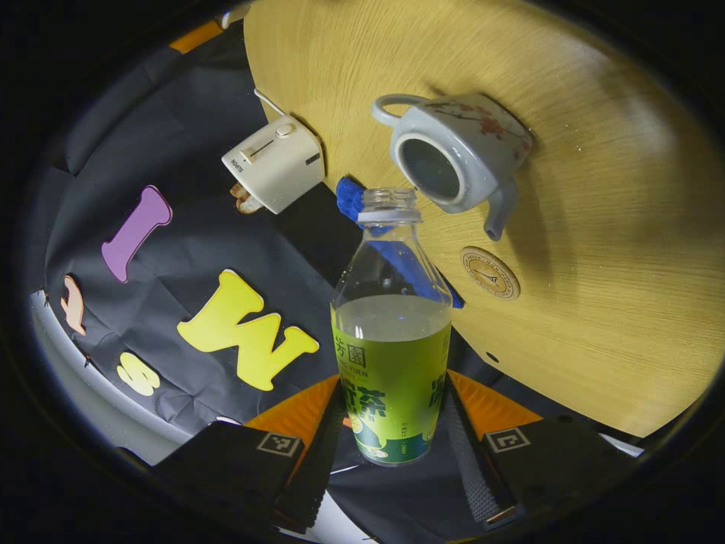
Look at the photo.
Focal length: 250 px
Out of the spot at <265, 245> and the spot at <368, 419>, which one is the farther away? the spot at <265, 245>
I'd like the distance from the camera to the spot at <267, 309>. about 59.0 cm
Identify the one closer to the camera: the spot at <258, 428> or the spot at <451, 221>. the spot at <258, 428>
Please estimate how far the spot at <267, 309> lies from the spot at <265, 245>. about 18.6 cm
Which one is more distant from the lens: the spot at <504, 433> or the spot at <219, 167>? the spot at <219, 167>
